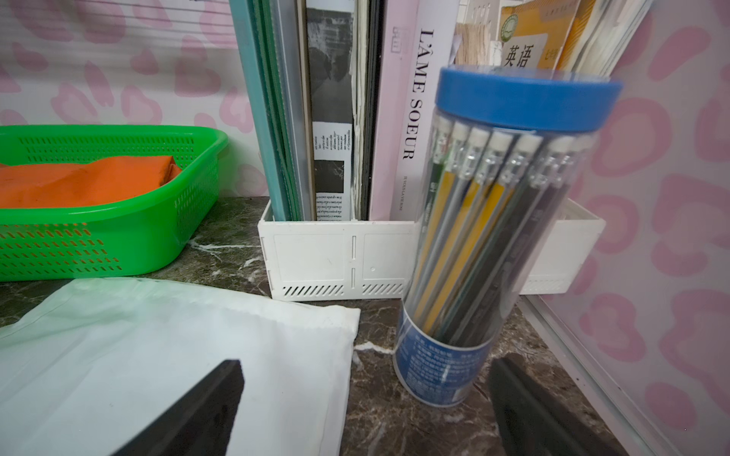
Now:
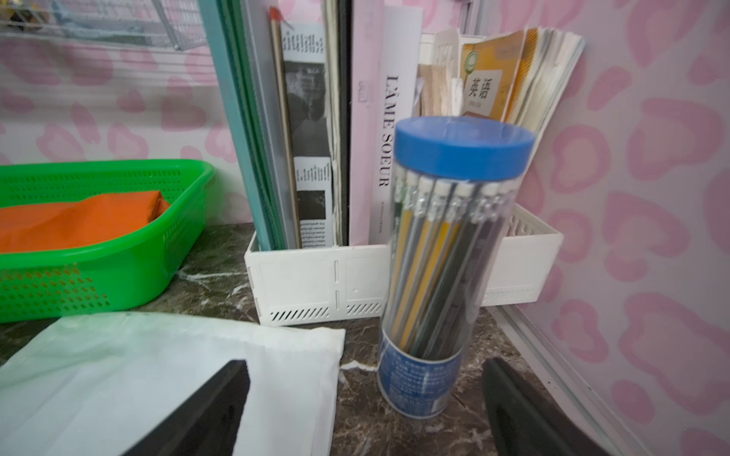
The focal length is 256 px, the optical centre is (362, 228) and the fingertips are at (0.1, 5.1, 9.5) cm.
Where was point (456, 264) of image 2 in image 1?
[503, 238]
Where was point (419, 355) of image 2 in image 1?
[446, 340]
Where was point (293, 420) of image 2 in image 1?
[304, 399]
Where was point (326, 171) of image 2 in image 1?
[347, 139]
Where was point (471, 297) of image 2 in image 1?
[514, 279]
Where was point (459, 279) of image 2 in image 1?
[504, 256]
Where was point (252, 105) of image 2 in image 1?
[271, 55]
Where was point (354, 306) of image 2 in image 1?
[370, 285]
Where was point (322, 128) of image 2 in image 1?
[345, 89]
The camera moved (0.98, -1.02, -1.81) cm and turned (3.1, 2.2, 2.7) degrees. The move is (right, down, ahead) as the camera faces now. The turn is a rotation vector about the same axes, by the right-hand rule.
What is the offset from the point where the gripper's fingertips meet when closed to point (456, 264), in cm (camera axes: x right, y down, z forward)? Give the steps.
Same point in image 1: (503, 238)
Lens distortion: small
With the camera's turn undone = (503, 238) rotated by (-3.1, -2.2, -2.7) degrees = (491, 245)
Disparity in x = 491 - 456 = 35 px
Pixels from centre = 491 - 362 = 129 px
Depth = (focal length * move right - pixels from centre * move ahead) / disparity = (256 * 0.98 - 129 * (-1.81)) / 35 = (250.88 - (-233.49)) / 35 = 484.37 / 35 = 13.8 cm
Right of the camera ≈ 5.0 cm
Down from the camera ≈ 1.8 cm
Offset = (right, down, depth) - fingertips = (5.0, 1.8, 13.8) - (0.1, 5.1, 9.5) = (4.9, -3.3, 4.3) cm
Between the fingers? no
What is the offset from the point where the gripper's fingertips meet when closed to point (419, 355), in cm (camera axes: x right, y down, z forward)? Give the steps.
Same point in image 1: (446, 340)
Lens distortion: small
With the camera's turn undone = (446, 340) rotated by (-3.1, -2.2, -2.7) degrees = (443, 351)
Disparity in x = 443 - 419 = 24 px
Pixels from centre = 443 - 362 = 81 px
Depth = (focal length * move right - pixels from centre * move ahead) / disparity = (256 * 0.98 - 81 * (-1.81)) / 24 = (250.88 - (-146.61)) / 24 = 397.49 / 24 = 16.6 cm
Right of the camera ≈ 3.7 cm
Down from the camera ≈ 7.7 cm
Offset = (right, down, depth) - fingertips = (3.7, 7.7, 16.6) - (0.1, 5.1, 9.5) = (3.6, 2.6, 7.1) cm
Between the fingers? no
